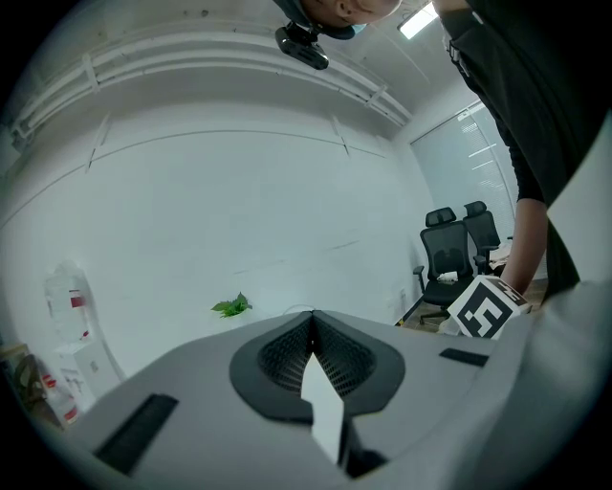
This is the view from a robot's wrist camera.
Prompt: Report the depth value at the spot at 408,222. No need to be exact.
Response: About 1.8m.

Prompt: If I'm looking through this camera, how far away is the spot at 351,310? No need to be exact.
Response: About 1.1m.

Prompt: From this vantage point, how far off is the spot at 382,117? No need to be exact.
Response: About 2.0m.

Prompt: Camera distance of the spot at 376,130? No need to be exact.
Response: About 2.0m.

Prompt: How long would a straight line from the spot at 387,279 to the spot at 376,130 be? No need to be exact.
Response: About 2.4m.

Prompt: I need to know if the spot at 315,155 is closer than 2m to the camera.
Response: Yes.

